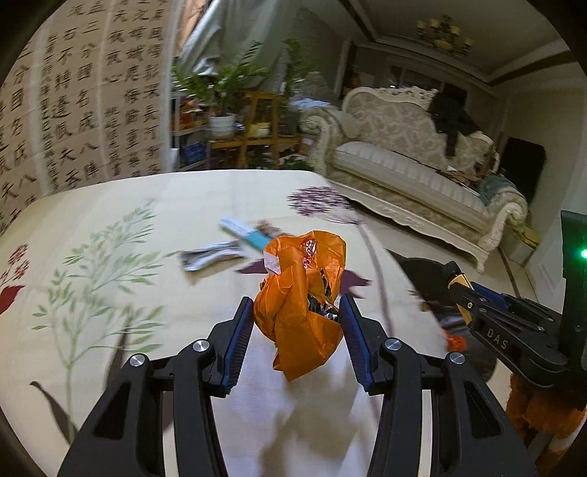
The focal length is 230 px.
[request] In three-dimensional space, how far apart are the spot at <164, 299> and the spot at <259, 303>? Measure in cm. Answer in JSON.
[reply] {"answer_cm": 12.4}
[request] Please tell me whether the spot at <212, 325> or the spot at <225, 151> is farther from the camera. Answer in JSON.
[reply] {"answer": "spot at <225, 151>"}
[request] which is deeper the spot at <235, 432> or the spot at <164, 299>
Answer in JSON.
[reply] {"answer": "spot at <164, 299>"}
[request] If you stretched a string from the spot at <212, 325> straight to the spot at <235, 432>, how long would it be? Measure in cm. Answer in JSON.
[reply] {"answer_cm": 9.0}
